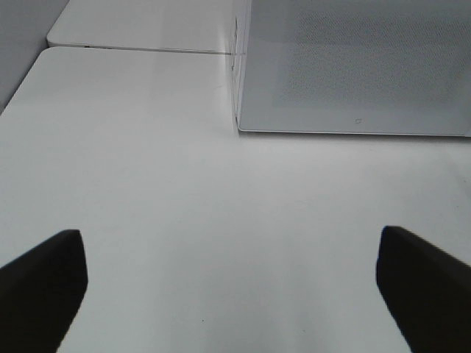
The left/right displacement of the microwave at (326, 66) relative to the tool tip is 12cm right.
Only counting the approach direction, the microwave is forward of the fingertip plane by 37cm.
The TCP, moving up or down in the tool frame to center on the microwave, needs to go 2cm up.
